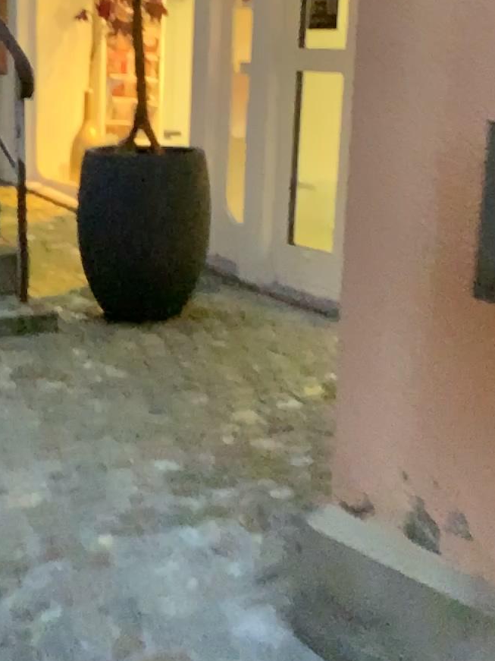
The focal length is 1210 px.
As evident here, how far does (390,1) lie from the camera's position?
214cm

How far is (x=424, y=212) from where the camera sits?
7.05 feet

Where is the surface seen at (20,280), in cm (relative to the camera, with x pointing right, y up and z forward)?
(-91, 20, 484)

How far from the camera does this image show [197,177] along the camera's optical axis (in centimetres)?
478

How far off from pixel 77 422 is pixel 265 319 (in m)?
1.43

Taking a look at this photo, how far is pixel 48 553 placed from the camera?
9.22ft

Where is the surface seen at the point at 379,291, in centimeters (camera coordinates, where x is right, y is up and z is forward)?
(24, 7, 223)

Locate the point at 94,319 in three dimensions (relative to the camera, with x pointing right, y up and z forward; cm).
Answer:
(-60, 4, 476)

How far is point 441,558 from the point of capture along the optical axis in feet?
7.19

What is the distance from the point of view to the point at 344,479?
2.33 meters

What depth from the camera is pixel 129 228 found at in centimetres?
459

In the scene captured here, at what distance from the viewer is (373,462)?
7.49ft

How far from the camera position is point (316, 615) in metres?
2.49
